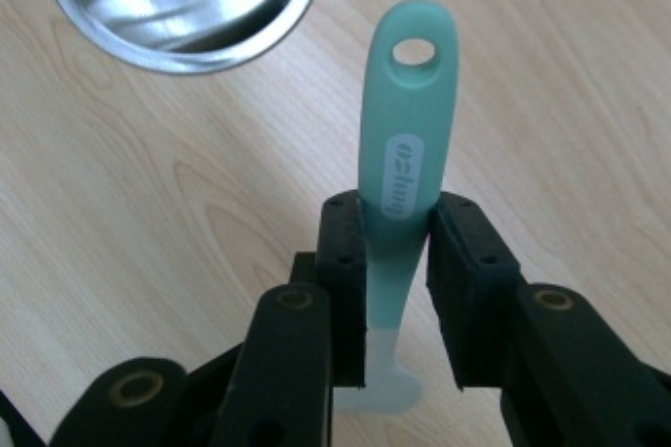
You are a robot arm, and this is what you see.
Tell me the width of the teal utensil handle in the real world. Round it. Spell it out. Two centimetres
